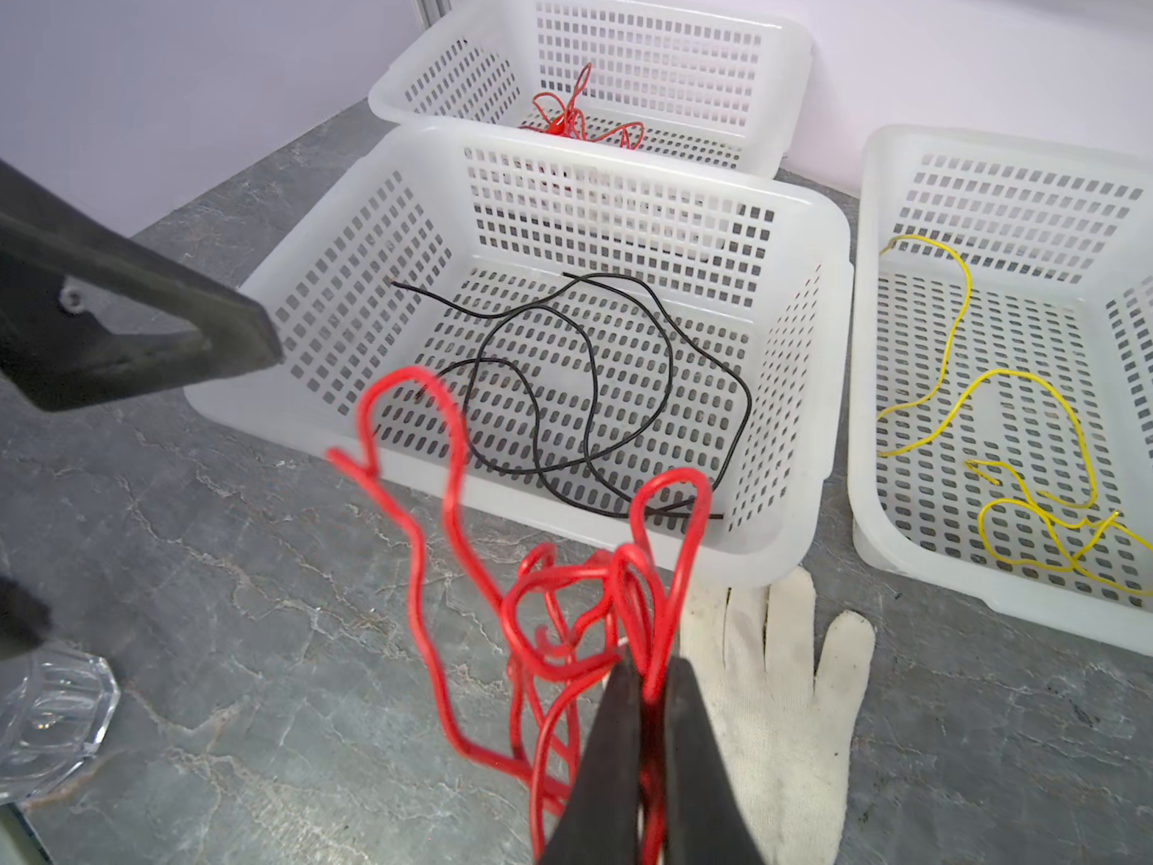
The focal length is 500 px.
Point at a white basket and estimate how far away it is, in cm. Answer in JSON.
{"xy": [704, 75], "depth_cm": 53.2}
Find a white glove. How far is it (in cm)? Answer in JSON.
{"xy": [783, 712], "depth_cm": 27.6}
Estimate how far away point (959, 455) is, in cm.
36.0
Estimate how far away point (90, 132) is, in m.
0.460
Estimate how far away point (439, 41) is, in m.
0.471
